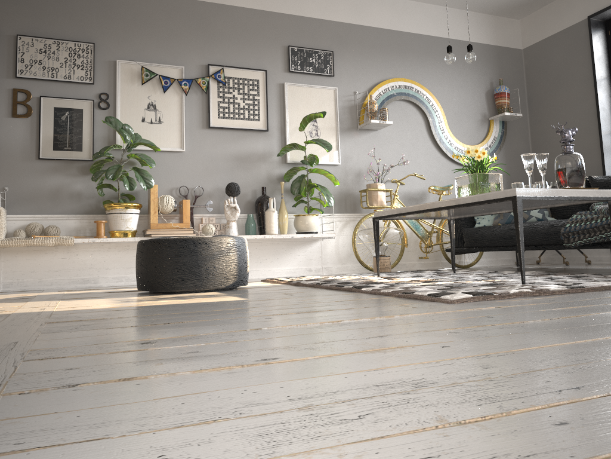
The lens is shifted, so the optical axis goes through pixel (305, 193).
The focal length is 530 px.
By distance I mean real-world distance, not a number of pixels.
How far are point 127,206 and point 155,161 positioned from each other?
0.60 meters

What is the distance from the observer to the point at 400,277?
151 inches

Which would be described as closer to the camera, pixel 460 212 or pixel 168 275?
pixel 168 275

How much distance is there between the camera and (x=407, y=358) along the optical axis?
3.44 feet

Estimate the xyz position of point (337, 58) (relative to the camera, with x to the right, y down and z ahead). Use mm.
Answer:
(333, -1399, 5499)

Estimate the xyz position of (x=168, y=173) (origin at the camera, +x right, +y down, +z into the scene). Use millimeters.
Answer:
(-1217, -175, 4693)

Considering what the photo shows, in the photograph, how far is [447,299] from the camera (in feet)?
7.02

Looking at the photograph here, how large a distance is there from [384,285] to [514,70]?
4.55m

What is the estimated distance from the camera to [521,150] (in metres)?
6.33

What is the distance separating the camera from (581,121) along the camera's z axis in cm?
574

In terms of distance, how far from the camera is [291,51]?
528 cm

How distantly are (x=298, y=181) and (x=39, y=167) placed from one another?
2184 mm

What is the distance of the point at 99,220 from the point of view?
443cm

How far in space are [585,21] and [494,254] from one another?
2.71 meters

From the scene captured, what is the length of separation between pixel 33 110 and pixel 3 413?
4.11 metres

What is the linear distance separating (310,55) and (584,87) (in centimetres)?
300

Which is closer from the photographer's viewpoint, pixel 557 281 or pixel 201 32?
pixel 557 281

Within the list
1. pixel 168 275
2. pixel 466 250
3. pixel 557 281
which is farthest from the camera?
pixel 466 250

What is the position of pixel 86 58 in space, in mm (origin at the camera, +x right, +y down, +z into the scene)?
(-1874, -1156, 4524)

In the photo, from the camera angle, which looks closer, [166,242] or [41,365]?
[41,365]

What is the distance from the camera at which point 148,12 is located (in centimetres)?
480

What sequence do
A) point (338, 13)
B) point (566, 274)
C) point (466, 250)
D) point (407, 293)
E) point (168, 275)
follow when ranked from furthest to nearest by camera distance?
point (338, 13), point (466, 250), point (566, 274), point (168, 275), point (407, 293)

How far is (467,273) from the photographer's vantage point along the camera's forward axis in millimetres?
4006
